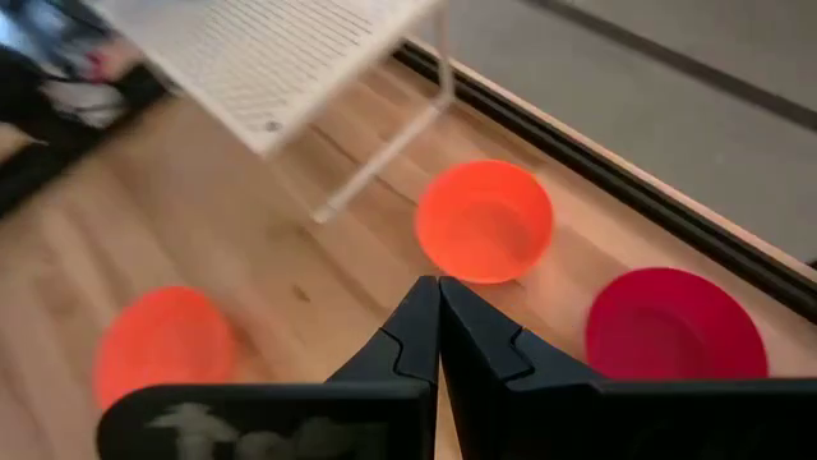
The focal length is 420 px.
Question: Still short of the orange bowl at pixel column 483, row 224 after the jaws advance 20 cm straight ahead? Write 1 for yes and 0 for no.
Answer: 1

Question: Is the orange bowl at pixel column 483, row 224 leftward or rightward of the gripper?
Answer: right

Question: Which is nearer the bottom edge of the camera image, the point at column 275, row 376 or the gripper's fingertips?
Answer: the point at column 275, row 376

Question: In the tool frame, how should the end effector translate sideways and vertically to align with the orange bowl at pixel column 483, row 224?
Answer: right: 6.4 cm and down: 8.5 cm

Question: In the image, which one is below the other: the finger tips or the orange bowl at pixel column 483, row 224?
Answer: the finger tips

